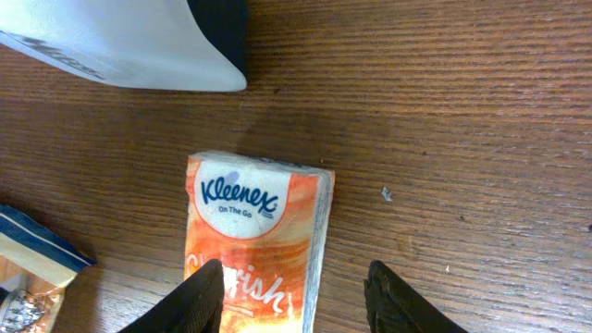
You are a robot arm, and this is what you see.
For alignment with the orange Kleenex tissue pack, is a left correction of the hand required?
Answer: yes
